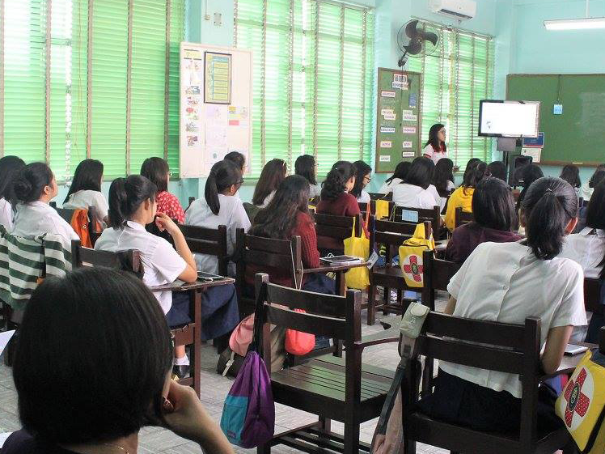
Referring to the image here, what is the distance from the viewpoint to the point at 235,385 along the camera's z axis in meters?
2.83

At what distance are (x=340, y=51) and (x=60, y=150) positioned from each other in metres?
3.86

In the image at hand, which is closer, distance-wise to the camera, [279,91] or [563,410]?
[563,410]

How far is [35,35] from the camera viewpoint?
654 centimetres

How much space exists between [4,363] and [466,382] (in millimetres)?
2924

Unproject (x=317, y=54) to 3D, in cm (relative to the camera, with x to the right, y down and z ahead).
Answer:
(16, -190, 922)

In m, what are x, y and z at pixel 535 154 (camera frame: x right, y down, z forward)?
(3.24, -1.00, 11.66)

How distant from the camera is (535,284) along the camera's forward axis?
8.76ft

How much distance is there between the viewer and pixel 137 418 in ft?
3.55

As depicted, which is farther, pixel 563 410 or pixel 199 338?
pixel 199 338

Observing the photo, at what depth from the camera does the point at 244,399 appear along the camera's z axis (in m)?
2.80

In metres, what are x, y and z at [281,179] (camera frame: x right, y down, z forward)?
(-0.15, -0.33, 5.72)

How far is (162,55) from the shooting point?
24.6ft

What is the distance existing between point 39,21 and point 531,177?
4.65 meters

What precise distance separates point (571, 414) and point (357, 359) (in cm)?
70

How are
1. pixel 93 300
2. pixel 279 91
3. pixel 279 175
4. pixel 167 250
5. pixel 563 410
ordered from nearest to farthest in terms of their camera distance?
1. pixel 93 300
2. pixel 563 410
3. pixel 167 250
4. pixel 279 175
5. pixel 279 91

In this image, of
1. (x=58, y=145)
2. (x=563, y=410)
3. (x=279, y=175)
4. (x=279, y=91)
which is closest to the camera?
(x=563, y=410)

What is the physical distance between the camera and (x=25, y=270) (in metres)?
4.11

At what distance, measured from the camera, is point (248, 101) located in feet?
26.4

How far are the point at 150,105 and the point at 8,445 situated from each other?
650cm

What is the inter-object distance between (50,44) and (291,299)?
452cm

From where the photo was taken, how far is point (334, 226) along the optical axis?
226 inches
